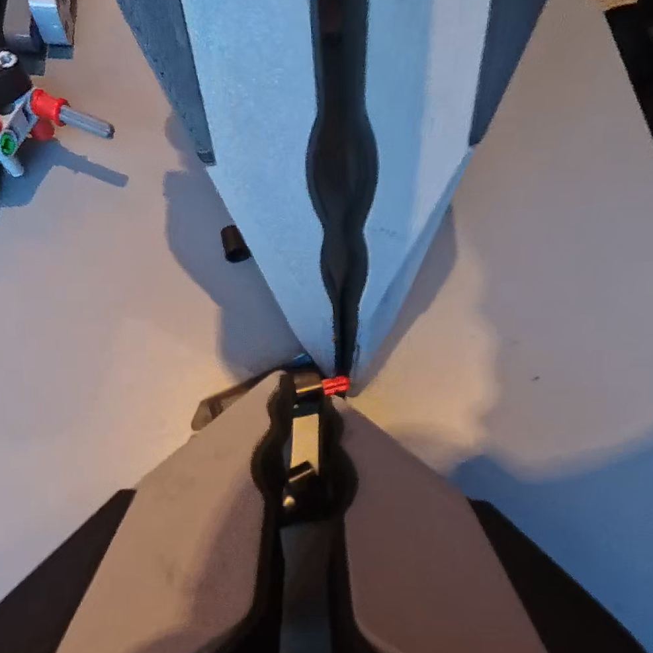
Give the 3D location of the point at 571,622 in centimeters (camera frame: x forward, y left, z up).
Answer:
(6.6, -3.4, -4.0)

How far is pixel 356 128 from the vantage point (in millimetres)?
135

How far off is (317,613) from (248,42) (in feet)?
0.429

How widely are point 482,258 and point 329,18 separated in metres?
0.087

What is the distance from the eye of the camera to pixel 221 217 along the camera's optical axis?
0.593 feet

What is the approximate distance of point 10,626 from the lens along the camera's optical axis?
6.3cm

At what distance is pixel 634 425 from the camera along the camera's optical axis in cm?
16.3

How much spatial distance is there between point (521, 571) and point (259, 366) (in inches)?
3.95

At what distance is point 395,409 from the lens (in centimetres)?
15.7

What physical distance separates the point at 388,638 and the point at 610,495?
11.7 centimetres

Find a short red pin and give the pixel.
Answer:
(335, 384)

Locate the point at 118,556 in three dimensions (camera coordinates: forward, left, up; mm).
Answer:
(76, 32, -36)

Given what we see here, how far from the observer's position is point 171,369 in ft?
0.509

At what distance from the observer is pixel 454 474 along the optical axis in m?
0.150

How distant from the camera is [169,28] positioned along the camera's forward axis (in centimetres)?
11.9

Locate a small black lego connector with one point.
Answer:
(304, 432)
